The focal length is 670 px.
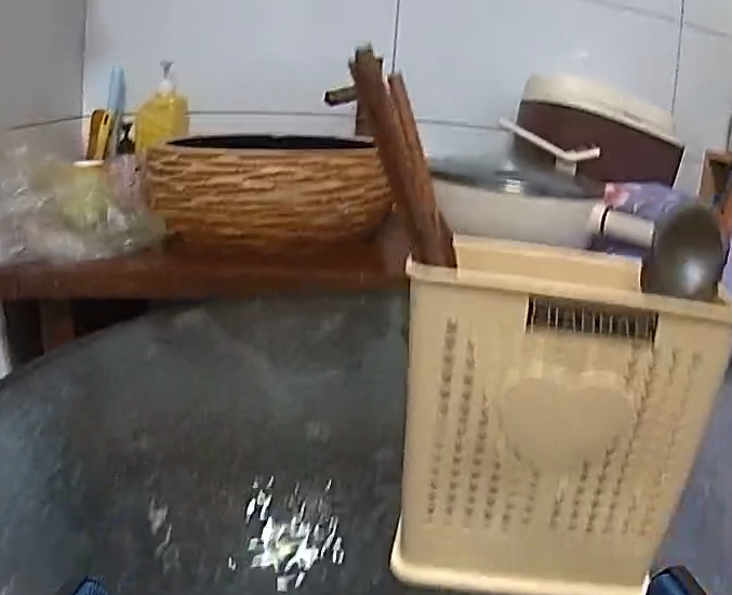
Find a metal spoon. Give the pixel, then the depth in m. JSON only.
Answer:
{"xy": [686, 254], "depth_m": 0.269}

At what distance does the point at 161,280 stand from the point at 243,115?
1.681 ft

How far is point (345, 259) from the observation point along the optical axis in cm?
89.3

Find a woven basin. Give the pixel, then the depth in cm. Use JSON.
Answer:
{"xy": [275, 189], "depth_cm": 83.6}

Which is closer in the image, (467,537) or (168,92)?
(467,537)

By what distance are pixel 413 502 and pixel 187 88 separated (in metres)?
1.09

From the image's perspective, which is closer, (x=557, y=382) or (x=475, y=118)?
(x=557, y=382)

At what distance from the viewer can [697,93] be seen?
1266 millimetres

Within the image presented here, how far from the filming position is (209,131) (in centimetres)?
122.0

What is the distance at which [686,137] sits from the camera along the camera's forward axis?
1.29 m

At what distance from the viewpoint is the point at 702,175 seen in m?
1.32

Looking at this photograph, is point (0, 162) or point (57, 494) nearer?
point (57, 494)

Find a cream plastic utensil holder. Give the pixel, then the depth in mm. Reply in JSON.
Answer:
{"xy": [556, 417], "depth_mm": 264}

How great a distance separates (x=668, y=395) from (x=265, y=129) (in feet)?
3.58

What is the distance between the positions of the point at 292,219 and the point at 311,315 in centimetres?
21.2

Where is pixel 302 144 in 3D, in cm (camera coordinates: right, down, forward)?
(-11.3, -27.3, 115.7)

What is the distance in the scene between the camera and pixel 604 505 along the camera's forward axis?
27.5 centimetres

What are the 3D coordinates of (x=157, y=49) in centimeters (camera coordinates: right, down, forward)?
(-39.4, -48.1, 116.2)

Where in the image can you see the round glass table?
(167, 438)

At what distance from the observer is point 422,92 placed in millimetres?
1233

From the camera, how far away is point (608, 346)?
0.25m
